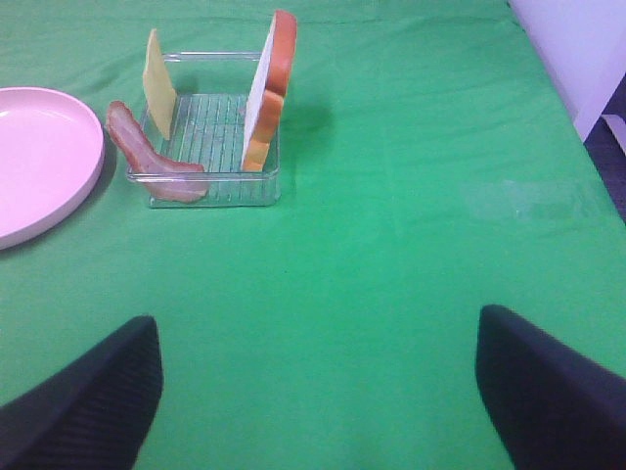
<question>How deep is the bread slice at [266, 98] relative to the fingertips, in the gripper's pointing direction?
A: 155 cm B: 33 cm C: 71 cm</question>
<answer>B</answer>
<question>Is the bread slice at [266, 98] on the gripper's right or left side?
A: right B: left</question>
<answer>B</answer>
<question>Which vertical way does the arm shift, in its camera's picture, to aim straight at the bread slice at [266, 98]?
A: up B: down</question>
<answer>A</answer>
